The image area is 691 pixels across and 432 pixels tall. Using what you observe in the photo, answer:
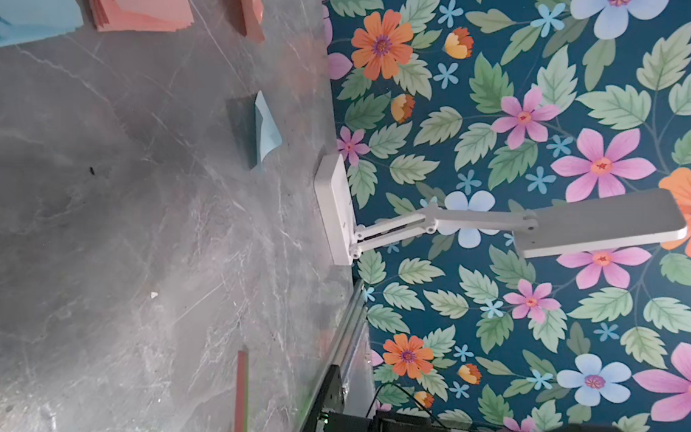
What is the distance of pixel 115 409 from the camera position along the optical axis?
18.6 centimetres

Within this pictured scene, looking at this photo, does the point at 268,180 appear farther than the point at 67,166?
Yes

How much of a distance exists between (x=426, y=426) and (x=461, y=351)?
34.5cm

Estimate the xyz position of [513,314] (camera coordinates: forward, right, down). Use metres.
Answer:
(0.742, 0.262, 0.154)

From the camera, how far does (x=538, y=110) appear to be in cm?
64.5

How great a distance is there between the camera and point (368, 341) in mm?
785

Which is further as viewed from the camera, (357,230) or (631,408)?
(631,408)

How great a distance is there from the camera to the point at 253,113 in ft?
1.192

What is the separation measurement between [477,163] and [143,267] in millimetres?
566

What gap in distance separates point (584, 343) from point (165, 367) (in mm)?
696

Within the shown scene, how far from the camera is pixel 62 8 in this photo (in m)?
0.156

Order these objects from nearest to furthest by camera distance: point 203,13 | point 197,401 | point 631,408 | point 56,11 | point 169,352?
point 56,11, point 169,352, point 197,401, point 203,13, point 631,408

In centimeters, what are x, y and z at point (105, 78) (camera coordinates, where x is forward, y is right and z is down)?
(19.4, -12.5, -6.8)

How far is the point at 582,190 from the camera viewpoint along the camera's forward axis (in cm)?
66.6

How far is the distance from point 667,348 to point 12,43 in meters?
0.847

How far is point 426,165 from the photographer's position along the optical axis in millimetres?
697

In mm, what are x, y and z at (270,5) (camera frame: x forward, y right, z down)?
(411, -79, -196)

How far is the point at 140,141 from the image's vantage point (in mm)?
217

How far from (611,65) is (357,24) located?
0.325m

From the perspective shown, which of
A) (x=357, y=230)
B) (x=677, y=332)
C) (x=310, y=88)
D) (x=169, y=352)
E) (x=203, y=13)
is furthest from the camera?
(x=677, y=332)

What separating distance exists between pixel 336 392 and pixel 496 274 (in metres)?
0.331

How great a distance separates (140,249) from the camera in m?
0.212
